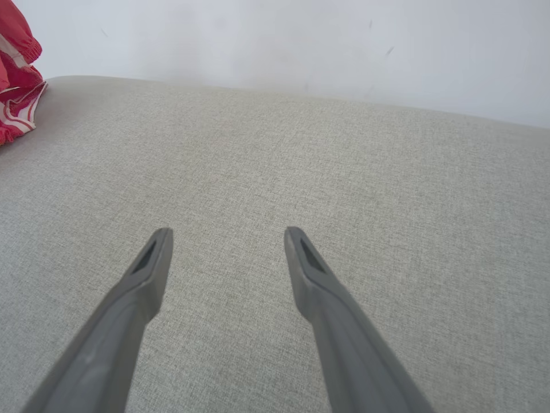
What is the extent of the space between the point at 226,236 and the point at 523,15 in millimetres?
427

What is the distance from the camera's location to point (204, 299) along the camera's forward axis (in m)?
0.176

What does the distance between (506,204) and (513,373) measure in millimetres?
119

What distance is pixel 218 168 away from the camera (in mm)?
249

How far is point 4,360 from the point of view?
16.0 cm

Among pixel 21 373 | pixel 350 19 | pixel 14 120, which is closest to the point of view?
pixel 21 373

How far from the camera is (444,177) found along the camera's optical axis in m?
0.239

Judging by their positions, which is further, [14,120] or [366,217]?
[14,120]

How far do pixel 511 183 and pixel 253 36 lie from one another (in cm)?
40.8

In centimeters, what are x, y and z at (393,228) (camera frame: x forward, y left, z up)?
(20.6, -8.1, -1.5)

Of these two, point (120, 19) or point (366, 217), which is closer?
point (366, 217)

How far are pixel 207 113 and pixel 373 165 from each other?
0.622ft

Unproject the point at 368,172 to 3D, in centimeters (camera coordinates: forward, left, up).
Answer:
(24.2, -7.6, 2.8)

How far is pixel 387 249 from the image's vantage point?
19.5cm

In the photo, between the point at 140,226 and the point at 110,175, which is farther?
the point at 110,175

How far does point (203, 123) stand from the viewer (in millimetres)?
302

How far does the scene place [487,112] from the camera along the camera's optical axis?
433mm

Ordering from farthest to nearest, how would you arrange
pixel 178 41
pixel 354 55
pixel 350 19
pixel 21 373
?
pixel 178 41
pixel 354 55
pixel 350 19
pixel 21 373

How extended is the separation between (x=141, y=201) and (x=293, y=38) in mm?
366

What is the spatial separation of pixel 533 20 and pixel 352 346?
0.464 metres

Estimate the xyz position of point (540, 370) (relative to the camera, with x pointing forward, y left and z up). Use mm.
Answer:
(152, -135, -83)

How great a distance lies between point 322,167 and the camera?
24.7 cm

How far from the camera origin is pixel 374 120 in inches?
11.91
